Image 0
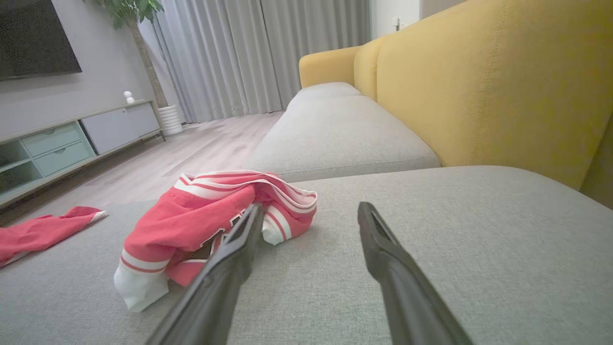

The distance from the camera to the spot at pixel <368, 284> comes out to 225 mm.
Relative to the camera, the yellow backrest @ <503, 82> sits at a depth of 450 mm.
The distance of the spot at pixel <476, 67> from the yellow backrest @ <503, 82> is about 59 mm.
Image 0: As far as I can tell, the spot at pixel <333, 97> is 1531 mm from the camera.
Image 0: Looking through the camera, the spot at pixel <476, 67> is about 476 mm away.
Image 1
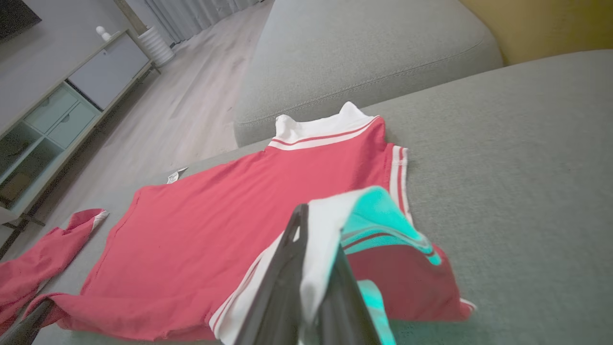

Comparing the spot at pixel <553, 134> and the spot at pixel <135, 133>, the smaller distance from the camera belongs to the spot at pixel <553, 134>.
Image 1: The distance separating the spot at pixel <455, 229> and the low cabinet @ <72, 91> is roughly 2589 mm.
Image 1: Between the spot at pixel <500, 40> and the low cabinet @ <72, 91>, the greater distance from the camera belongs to the low cabinet @ <72, 91>.
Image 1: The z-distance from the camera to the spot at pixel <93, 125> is 1818 mm.
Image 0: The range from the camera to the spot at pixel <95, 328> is 224 mm.
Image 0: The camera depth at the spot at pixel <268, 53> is 3304 mm.
